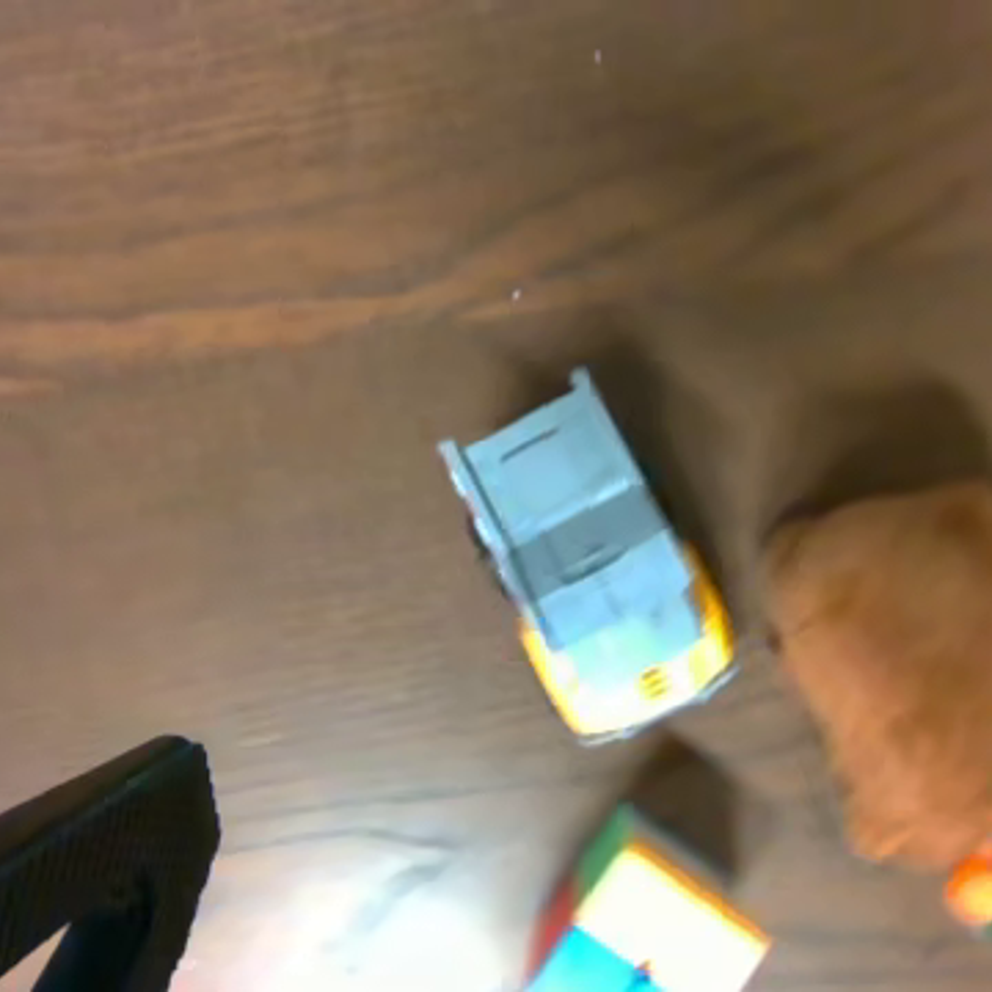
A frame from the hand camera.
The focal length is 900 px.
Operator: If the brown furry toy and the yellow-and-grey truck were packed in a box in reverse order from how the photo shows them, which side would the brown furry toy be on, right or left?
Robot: left
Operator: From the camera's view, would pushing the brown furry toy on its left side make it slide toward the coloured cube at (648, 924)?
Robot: no
